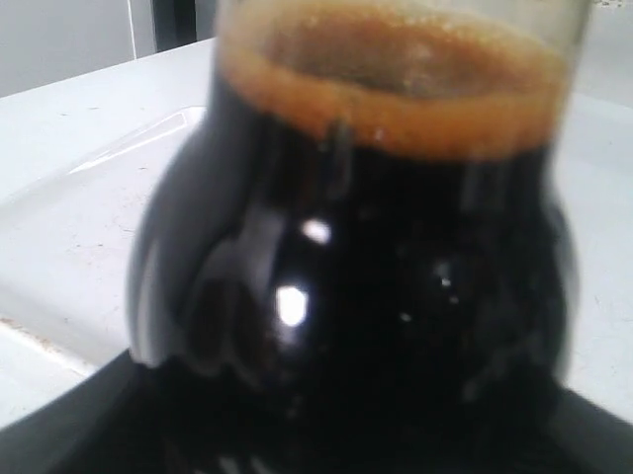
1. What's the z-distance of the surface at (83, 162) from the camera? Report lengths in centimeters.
around 38.0 cm
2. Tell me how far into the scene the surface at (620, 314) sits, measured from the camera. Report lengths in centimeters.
around 29.8 cm
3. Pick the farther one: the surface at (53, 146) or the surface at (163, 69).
the surface at (163, 69)
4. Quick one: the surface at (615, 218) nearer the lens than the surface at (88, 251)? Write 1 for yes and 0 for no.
0
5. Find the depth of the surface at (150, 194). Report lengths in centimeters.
around 35.2 cm
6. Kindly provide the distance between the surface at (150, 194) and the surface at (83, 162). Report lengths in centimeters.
around 7.1 cm
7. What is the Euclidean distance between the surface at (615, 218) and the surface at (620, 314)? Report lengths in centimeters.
around 11.3 cm
